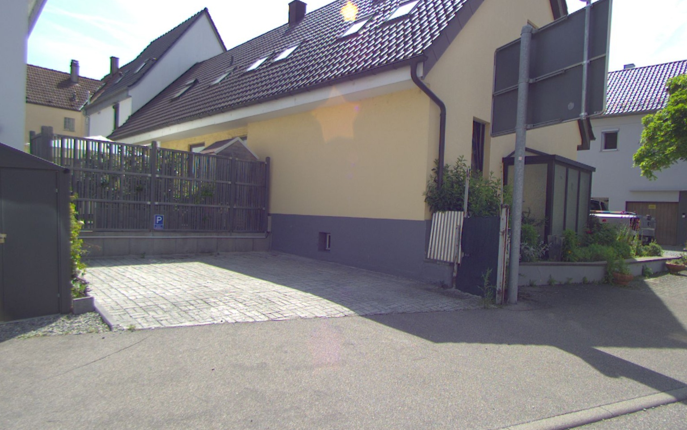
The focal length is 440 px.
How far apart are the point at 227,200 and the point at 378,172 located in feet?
13.6

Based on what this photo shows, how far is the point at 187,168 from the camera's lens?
10.3 metres

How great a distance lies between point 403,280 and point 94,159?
664 centimetres

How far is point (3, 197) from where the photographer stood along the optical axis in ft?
15.5

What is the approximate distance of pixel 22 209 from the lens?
4.80 m

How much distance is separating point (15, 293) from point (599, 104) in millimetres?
7340

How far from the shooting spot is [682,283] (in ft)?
30.2

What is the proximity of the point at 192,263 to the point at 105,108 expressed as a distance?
19411mm

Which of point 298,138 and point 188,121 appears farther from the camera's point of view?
point 188,121

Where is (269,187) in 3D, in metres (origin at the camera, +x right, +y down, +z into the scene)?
(-1.98, -0.71, 11.77)

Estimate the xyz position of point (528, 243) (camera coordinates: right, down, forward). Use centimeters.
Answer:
(361, 53, 853)

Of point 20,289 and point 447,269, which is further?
point 447,269

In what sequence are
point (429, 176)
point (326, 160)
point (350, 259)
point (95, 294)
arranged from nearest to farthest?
point (95, 294), point (429, 176), point (350, 259), point (326, 160)

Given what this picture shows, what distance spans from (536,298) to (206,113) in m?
10.2

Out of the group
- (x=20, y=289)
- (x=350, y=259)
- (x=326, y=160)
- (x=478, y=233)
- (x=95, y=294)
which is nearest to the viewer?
(x=20, y=289)

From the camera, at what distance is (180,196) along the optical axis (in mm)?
10218

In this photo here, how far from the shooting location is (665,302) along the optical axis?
7.22 m

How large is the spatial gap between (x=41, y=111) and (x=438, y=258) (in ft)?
94.8

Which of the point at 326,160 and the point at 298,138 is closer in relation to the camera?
the point at 326,160

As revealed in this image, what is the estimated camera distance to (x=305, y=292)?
21.4 feet

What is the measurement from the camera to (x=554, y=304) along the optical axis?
682 centimetres

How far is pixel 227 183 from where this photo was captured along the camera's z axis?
10.9 meters

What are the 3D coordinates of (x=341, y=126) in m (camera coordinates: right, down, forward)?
(-0.05, -1.88, 9.80)
